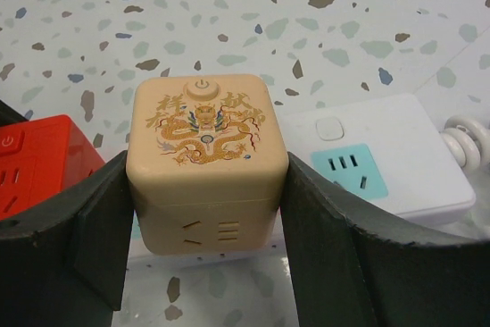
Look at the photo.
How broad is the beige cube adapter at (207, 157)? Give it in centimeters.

5.4 centimeters

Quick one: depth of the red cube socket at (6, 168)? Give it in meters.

0.161 meters

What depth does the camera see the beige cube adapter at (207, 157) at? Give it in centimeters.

11.7 centimeters

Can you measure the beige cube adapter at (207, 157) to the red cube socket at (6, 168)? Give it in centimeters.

10.3 centimeters

